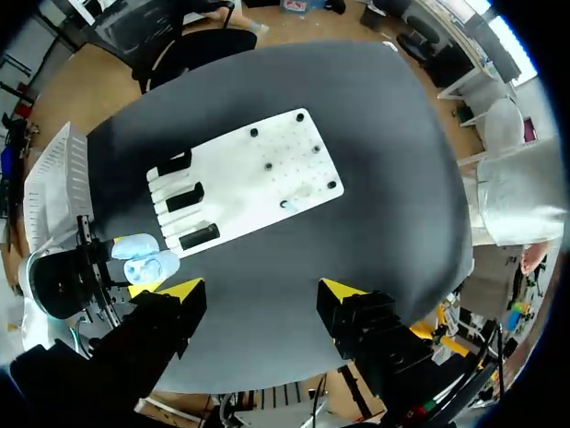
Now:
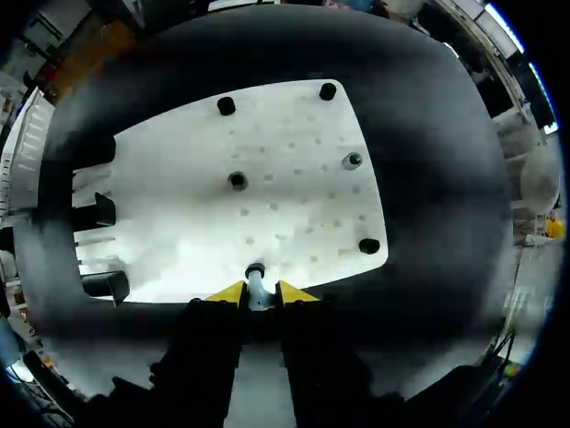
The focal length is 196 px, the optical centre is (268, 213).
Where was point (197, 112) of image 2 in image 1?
[238, 136]
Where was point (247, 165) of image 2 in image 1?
[270, 159]
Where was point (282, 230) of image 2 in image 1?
[291, 184]
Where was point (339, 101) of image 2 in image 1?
[306, 121]
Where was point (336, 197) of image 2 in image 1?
[311, 167]
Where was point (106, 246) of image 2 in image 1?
[192, 217]
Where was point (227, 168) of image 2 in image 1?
[261, 161]
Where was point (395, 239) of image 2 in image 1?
[346, 181]
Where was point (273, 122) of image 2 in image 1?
[277, 137]
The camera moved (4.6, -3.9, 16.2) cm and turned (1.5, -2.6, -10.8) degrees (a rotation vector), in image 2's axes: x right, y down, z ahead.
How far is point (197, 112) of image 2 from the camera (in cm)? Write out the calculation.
Match in image 1: (238, 136)
Lens distortion: too large to triangulate
Depth ≈ 13.6 cm
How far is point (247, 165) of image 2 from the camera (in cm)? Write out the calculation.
Match in image 1: (270, 159)
Lens distortion: small
With the camera's turn undone = (270, 159) rotated by (-1.5, 2.6, 10.8) degrees = (288, 166)
Shift in x = 288 - 247 = 41 px
Pixels from centre = 288 - 268 = 20 px
Depth = (focal length * move right - pixels from centre * move ahead) / shift = (196 * 4.6 - 20 * 16.2) / 41 = (901.6 - 324) / 41 = 577.6 / 41 = 14.1 cm
